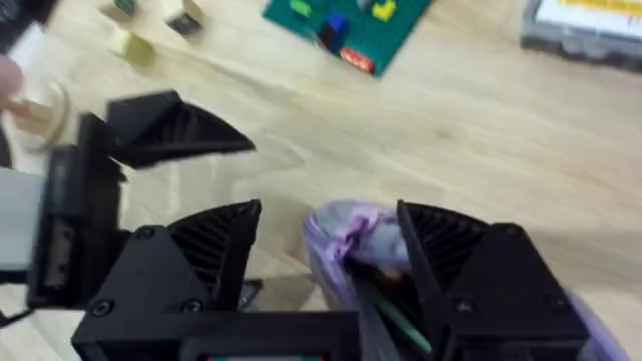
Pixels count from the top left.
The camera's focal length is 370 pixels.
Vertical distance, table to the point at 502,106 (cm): 0.0
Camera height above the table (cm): 29.2
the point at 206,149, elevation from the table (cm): 9.4
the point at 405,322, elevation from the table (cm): 4.1
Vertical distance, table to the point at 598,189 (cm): 0.0
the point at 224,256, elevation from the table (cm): 20.1
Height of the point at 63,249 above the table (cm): 14.8
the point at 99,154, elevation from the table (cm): 13.5
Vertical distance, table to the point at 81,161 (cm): 14.7
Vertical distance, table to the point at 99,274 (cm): 12.7
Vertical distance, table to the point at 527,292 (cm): 18.6
